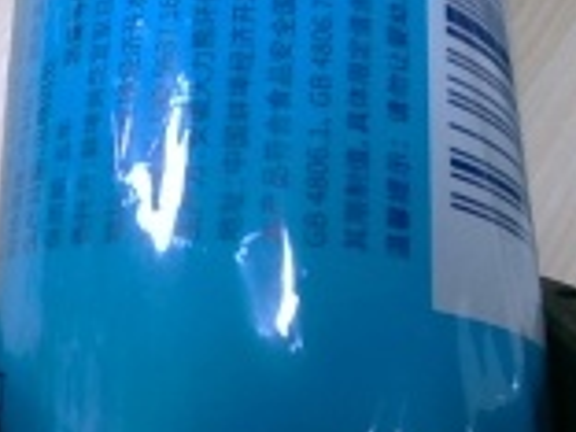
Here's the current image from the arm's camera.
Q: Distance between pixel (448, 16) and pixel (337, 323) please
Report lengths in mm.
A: 35 millimetres.
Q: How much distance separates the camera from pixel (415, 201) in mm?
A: 75 millimetres.
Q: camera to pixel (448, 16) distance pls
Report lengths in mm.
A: 84 millimetres.
